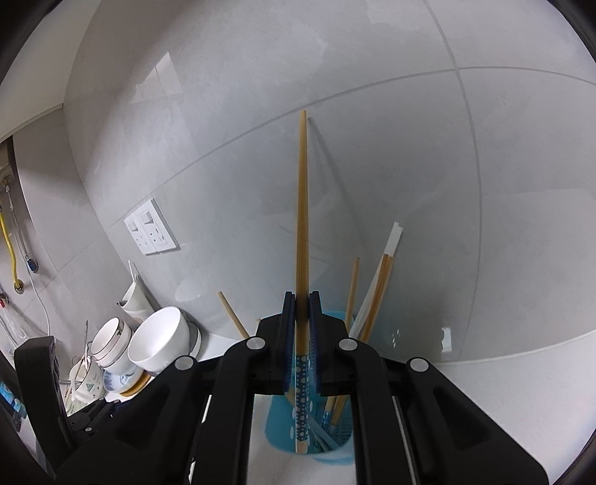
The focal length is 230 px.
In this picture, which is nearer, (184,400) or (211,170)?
(184,400)

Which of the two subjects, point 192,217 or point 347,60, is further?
point 192,217

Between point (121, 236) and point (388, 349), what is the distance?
1.928 feet

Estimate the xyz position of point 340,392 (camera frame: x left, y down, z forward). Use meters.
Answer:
(-0.013, 0.052, 0.067)

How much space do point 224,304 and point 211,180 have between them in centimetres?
21.6

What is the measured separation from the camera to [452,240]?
0.156 m

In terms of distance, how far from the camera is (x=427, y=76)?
10.1 cm

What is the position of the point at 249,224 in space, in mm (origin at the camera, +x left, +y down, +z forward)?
(56, -20, 230)

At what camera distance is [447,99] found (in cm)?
10.4

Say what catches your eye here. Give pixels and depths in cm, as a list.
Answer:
- holder [276,421]: 16.1 cm

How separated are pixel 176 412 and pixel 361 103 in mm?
182

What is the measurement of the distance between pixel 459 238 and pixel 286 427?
0.745 feet

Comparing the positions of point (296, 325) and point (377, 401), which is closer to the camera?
point (377, 401)

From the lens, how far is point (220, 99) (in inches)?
6.37

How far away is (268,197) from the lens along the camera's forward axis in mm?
203

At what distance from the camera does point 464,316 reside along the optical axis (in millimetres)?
189

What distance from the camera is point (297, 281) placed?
0.124 metres

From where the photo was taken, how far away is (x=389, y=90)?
11.7 centimetres
